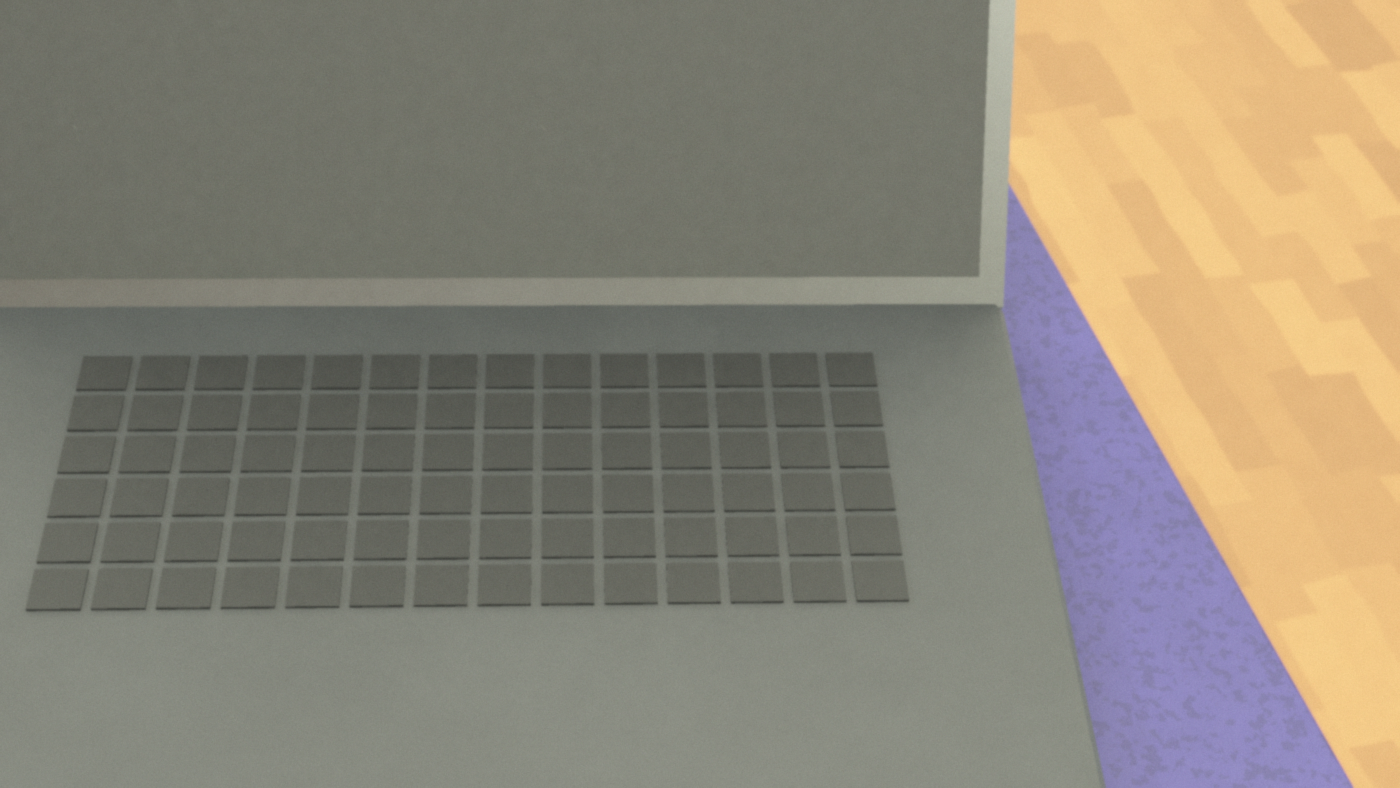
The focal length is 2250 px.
The distance between the lens and the point at (x=740, y=194) is 76.8 cm.
The distance between the lens and the point at (x=590, y=320) is 77.0 cm.
The distance between the lens and the point at (x=467, y=481) is 71.0 cm.
The distance between the lens and the laptop at pixel (x=518, y=400) is 73.8 cm.
The distance between the lens and the point at (x=473, y=50) is 75.2 cm.
